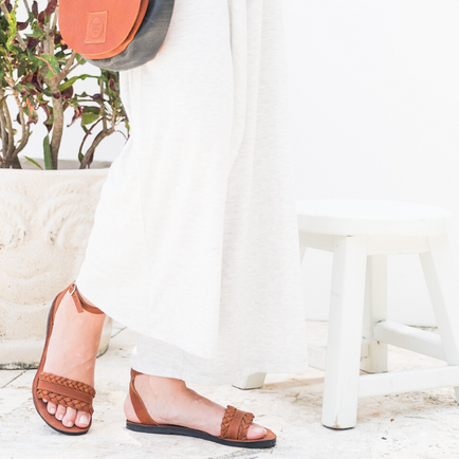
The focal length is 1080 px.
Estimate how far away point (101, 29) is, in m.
1.57
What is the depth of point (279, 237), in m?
1.72
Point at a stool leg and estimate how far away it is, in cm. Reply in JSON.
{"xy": [345, 333], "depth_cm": 180.5}
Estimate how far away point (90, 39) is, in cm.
158.4
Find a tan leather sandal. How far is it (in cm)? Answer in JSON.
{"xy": [61, 383], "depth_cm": 175.4}
